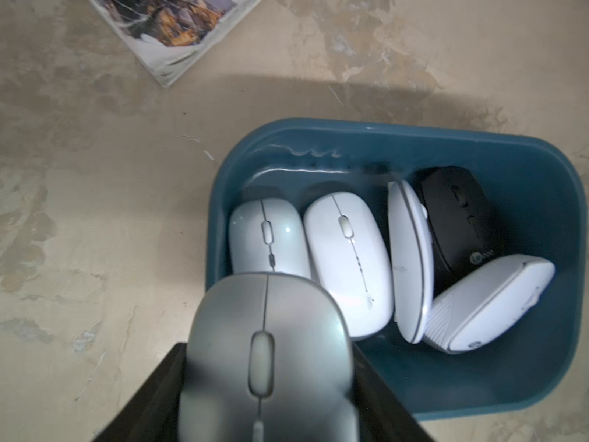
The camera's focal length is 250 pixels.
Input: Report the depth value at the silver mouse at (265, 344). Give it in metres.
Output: 0.073 metres
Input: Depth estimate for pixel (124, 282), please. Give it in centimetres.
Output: 16.9 centimetres
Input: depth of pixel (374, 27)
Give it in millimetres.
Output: 204 millimetres
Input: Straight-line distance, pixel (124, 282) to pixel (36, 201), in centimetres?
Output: 7.8 centimetres
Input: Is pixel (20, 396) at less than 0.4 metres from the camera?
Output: yes
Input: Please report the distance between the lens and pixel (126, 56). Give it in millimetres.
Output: 159 millimetres
